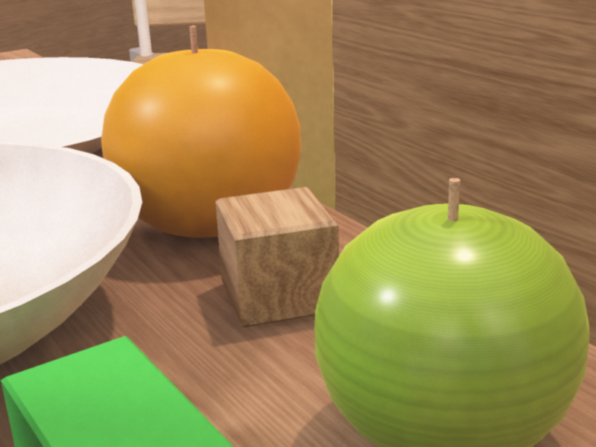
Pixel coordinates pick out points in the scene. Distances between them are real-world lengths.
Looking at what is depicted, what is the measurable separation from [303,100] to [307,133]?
0.186 feet

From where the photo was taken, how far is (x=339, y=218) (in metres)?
0.36

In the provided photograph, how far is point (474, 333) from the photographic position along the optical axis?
183 millimetres

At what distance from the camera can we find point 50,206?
0.33 metres

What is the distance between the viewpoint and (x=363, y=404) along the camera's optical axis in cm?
19.6

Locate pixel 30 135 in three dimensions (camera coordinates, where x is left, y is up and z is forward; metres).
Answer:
(0.149, 0.049, 0.473)

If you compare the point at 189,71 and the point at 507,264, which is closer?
the point at 507,264

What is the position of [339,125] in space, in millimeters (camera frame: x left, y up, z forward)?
(-45, 106, 920)

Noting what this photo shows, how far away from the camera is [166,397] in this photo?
193 millimetres

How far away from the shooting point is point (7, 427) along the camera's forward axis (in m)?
0.24

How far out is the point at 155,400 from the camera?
192mm

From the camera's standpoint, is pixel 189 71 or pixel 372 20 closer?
pixel 189 71

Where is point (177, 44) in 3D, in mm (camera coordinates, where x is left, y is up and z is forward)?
(464, 691, 3276)

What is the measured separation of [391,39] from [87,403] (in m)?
0.67

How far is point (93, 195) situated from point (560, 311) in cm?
18.6

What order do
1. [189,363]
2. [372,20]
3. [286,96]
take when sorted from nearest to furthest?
[189,363], [286,96], [372,20]

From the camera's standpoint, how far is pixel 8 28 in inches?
108.09

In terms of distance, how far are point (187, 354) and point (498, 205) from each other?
524 millimetres

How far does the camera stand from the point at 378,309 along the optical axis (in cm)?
19.1

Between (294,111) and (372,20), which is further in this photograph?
(372,20)

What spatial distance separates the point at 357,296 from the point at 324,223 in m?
0.08

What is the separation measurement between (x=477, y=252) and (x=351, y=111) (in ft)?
2.34

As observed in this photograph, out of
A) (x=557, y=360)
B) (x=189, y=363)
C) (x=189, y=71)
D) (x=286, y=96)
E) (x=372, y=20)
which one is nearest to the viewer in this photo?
(x=557, y=360)
